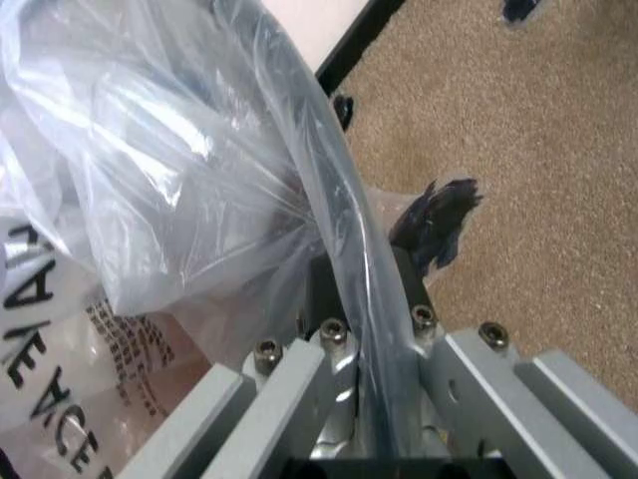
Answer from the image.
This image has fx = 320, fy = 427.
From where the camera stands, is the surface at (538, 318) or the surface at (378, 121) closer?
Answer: The surface at (538, 318)
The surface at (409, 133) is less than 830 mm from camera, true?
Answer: Yes
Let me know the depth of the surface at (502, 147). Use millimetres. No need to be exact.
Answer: 403 mm
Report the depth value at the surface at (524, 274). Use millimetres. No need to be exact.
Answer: 372 mm
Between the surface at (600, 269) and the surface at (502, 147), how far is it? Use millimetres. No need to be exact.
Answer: 145 mm
